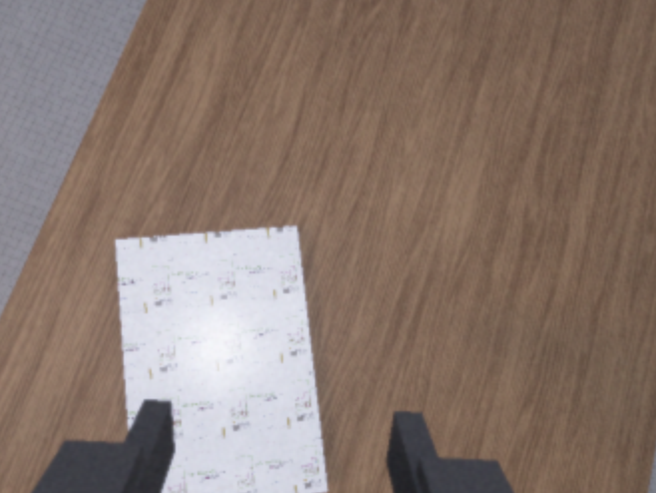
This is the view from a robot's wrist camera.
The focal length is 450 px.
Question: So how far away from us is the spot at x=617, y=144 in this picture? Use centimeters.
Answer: Maybe 56.9 centimeters.

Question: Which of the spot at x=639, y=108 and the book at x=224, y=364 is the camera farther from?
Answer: The spot at x=639, y=108 is the farther one.

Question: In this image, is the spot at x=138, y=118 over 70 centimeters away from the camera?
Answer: no

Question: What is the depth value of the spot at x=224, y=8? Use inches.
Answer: I'd say 19.0 inches.

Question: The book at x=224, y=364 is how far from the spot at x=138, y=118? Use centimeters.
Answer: It's about 25.3 centimeters.

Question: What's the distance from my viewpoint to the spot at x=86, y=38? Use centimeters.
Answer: Estimated at 130.1 centimeters.

